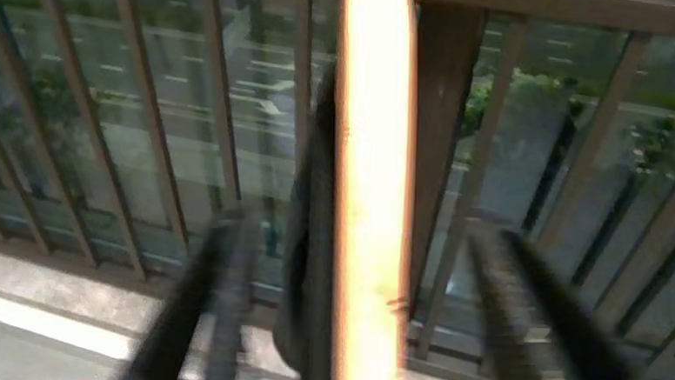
[request] Which is closer to where the photo was taken from, the spot at column 640, row 225 or the spot at column 54, row 243?
[reply] spot at column 640, row 225
[request] Which is closer to where the photo was taken from, the spot at column 102, row 247 or the spot at column 18, row 122?
[reply] spot at column 18, row 122
[request] Which is closer to where the photo was taken from, the spot at column 209, row 104 or the spot at column 130, row 283?
[reply] spot at column 209, row 104
[request] Could you work out the distance between the spot at column 102, row 247 and the spot at column 39, row 313? Measure in m.
[reply] 0.33
[request] Depth estimate for the spot at column 39, row 313, please. Measure in m.
[reply] 1.43
